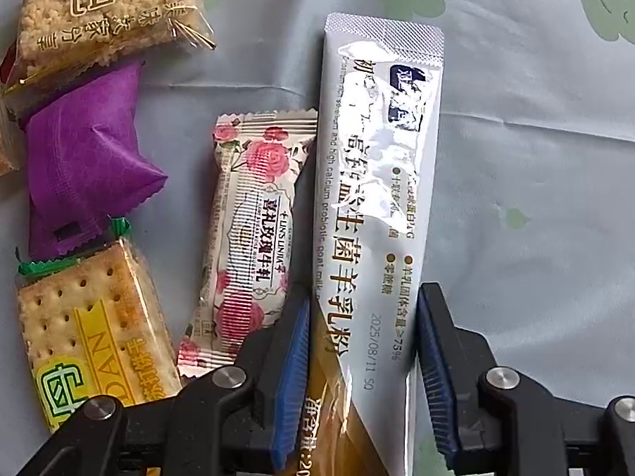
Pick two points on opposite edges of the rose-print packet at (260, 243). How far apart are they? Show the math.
True size ≈ 2.4 cm
Opposite edges: (208, 235), (292, 248)
Apparent size = sqrt((292 - 208)^2 + (248 - 235)^2) = 85 px
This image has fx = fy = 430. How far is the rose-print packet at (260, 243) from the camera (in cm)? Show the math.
Distance = focal length * true size / apparent size = 430 * 2.4 / 85 = 12.1 cm
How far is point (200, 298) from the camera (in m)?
0.111
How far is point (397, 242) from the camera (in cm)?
11.8
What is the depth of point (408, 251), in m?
0.118
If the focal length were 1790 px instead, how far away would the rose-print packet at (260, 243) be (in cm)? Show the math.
Distance = focal length * true size / apparent size = 1790 * 2.4 / 85 = 50.5 cm
